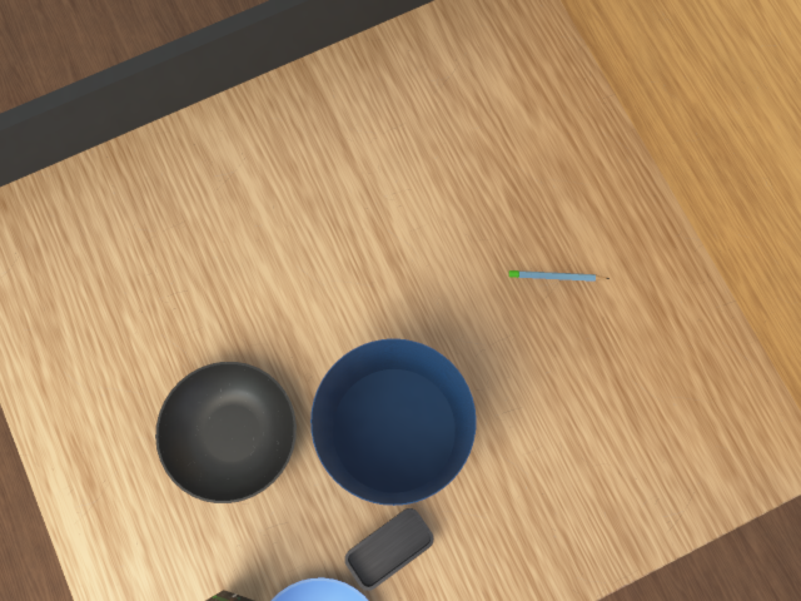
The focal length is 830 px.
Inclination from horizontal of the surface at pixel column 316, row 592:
38°
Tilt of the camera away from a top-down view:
13°
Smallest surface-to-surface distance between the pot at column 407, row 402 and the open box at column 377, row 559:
0.6 inches
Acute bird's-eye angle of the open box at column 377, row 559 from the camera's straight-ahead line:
54°
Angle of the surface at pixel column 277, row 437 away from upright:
54°
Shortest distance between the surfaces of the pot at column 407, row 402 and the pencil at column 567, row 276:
6.3 inches
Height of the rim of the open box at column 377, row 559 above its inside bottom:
0.9 inches
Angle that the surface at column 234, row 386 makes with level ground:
36°
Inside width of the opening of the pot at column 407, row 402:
6.5 inches
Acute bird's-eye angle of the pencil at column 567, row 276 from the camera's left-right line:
3°
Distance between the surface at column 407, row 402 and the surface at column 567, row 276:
9.9 inches
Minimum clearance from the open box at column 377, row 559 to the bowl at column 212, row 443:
4.5 inches
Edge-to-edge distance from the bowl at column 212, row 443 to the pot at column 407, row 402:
1.4 inches
